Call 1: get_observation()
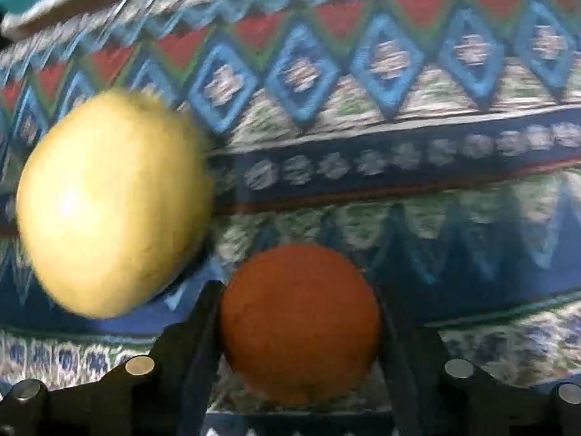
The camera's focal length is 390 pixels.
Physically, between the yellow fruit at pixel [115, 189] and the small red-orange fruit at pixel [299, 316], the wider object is the yellow fruit.
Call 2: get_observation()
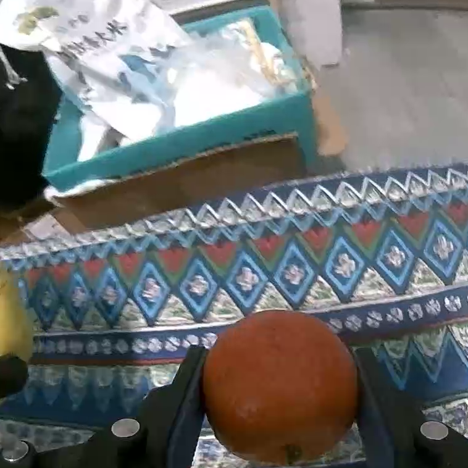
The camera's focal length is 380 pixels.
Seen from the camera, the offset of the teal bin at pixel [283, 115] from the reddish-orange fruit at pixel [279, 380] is 0.2 inches to the right, 7.8 inches up and 12.9 inches forward.
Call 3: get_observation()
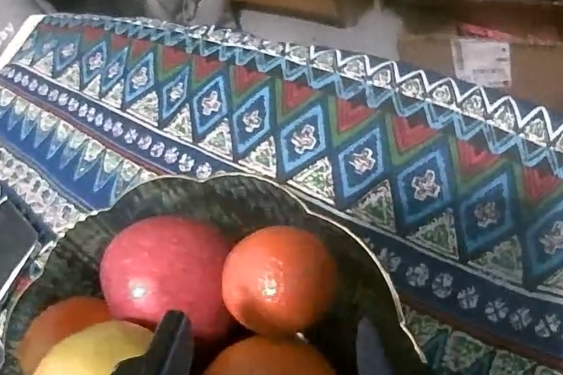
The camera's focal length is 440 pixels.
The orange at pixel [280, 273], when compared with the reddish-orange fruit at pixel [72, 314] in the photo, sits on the right.
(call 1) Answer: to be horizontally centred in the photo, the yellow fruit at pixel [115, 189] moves right.
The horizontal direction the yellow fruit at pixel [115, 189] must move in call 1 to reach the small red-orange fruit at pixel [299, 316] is right.
